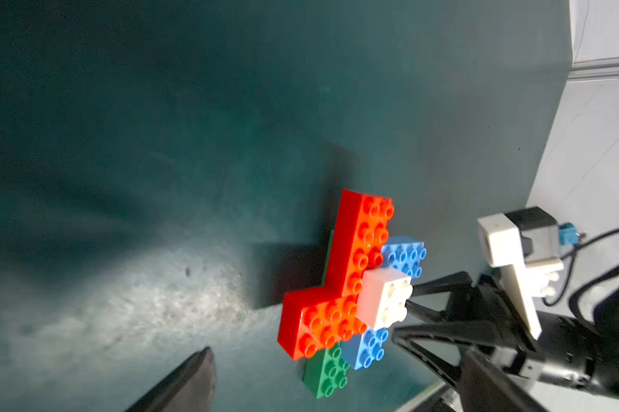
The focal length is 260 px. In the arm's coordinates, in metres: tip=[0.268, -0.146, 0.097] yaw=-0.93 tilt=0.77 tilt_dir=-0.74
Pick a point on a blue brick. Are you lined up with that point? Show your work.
Blue brick: pixel (361, 348)
Where the gripper would land if lowered straight down: (239, 278)
Offset right in the image ≈ 0.066 m
Offset up in the image ≈ -0.065 m
Image right, in the arm's axes = (cos(yaw), sin(yaw)) = (cos(-0.93), sin(-0.93)) = (0.598, -0.802)
Image up, in the arm's axes = (-sin(yaw), cos(yaw)) = (0.802, 0.598)
Move = offset right · image right + offset up · image up = 0.066 · (0.598, -0.802) + (-0.065) · (0.802, 0.598) = (-0.013, -0.092) m
Target = tip + move = (0.268, -0.146) + (-0.013, -0.092) = (0.255, -0.238) m
Length of the move = √((-0.013)² + (-0.092)²) = 0.093 m
Lined up (within 0.02 m)? 0.093 ≥ 0.02, so no
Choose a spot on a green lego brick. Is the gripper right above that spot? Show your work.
Green lego brick: pixel (325, 371)
Where the gripper would land if lowered straight down: (239, 278)
Offset right in the image ≈ 0.046 m
Offset up in the image ≈ -0.084 m
Image right, in the arm's axes = (cos(yaw), sin(yaw)) = (cos(-0.93), sin(-0.93)) = (0.598, -0.802)
Image up, in the arm's axes = (-sin(yaw), cos(yaw)) = (0.802, 0.598)
Move = offset right · image right + offset up · image up = 0.046 · (0.598, -0.802) + (-0.084) · (0.802, 0.598) = (-0.040, -0.087) m
Target = tip + move = (0.268, -0.146) + (-0.040, -0.087) = (0.228, -0.233) m
Length of the move = √((-0.040)² + (-0.087)²) = 0.096 m
Lined up (within 0.02 m)? 0.096 ≥ 0.02, so no
